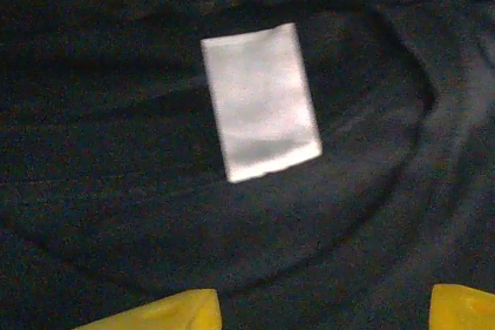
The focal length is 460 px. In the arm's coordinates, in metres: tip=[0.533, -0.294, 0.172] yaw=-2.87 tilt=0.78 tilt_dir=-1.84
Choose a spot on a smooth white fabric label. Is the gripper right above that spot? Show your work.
Smooth white fabric label: at (260, 100)
Going straight down, the gripper lands at: (236, 283)
Error right in the image ≈ 0.003 m
Error up in the image ≈ 0.058 m
Image right, in the arm's axes = (cos(yaw), sin(yaw)) = (cos(-2.87), sin(-2.87)) = (-0.963, -0.268)
Image up, in the arm's axes = (-sin(yaw), cos(yaw)) = (0.268, -0.963)
Move = error right × image right + error up × image up = 0.003 × (-0.963, -0.268) + 0.058 × (0.268, -0.963) = (0.013, -0.057) m
Target = tip + move = (0.533, -0.294) + (0.013, -0.057) = (0.546, -0.351) m
Length of the move = √(0.013² + (-0.057)²) = 0.058 m
Lined up (within 0.02 m)? 0.058 ≥ 0.02, so no
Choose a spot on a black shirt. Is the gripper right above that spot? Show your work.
Black shirt: at (439, 208)
Going straight down, the gripper lands at: (236, 283)
Error right in the image ≈ 0.084 m
Error up in the image ≈ 0.025 m
Image right, in the arm's axes = (cos(yaw), sin(yaw)) = (cos(-2.87), sin(-2.87)) = (-0.963, -0.268)
Image up, in the arm's axes = (-sin(yaw), cos(yaw)) = (0.268, -0.963)
Move = error right × image right + error up × image up = 0.084 × (-0.963, -0.268) + 0.025 × (0.268, -0.963) = (-0.074, -0.047) m
Target = tip + move = (0.533, -0.294) + (-0.074, -0.047) = (0.459, -0.341) m
Length of the move = √((-0.074)² + (-0.047)²) = 0.088 m
Lined up (within 0.02 m)? 0.088 ≥ 0.02, so no
